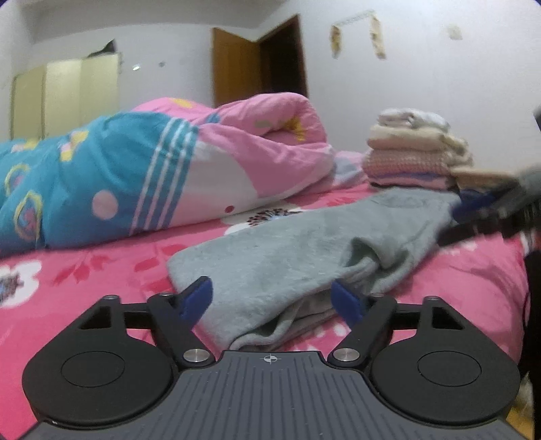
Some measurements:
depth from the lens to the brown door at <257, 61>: 263.4 centimeters.
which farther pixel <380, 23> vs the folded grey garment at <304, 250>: Pixel <380, 23>.
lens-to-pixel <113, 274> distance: 33.5 centimeters.
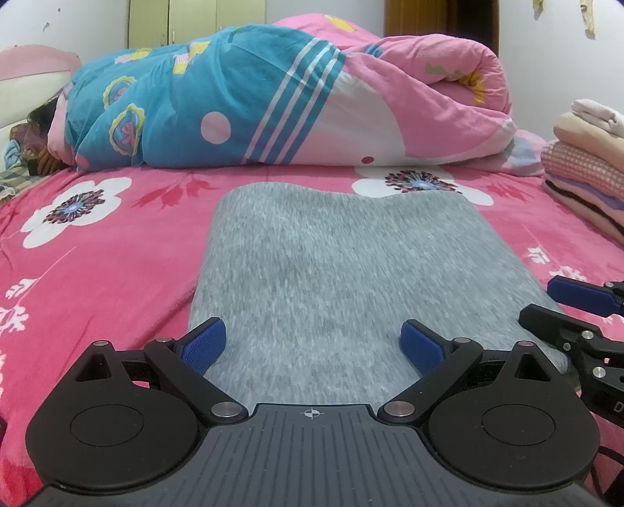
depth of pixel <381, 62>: 39.0 centimeters.
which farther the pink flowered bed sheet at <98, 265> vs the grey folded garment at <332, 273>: The pink flowered bed sheet.
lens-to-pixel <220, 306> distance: 16.9 centimeters.
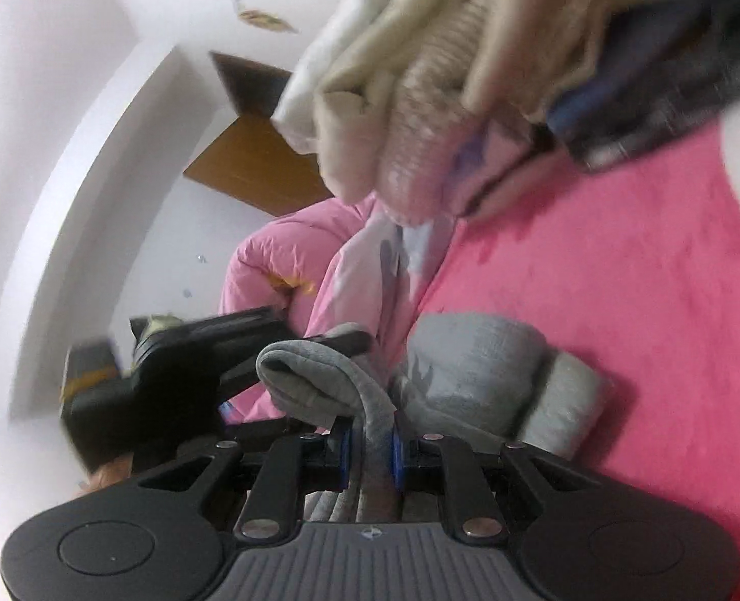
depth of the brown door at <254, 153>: 259.3 centimeters.
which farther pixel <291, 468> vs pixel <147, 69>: Pixel <147, 69>.
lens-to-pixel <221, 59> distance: 193.6 centimeters.
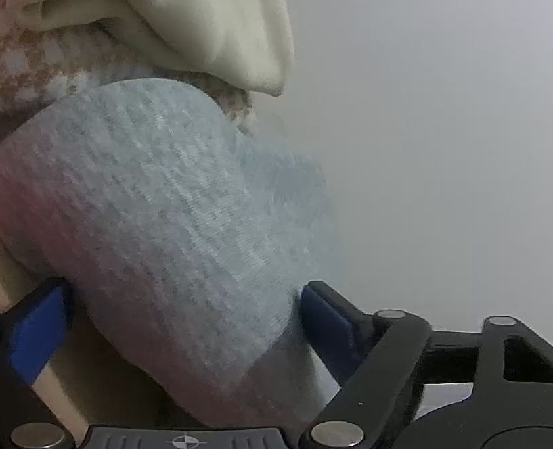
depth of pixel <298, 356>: 15.1 centimeters.
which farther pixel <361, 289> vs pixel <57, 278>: Pixel <361, 289>.
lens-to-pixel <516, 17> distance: 104.0 centimeters.
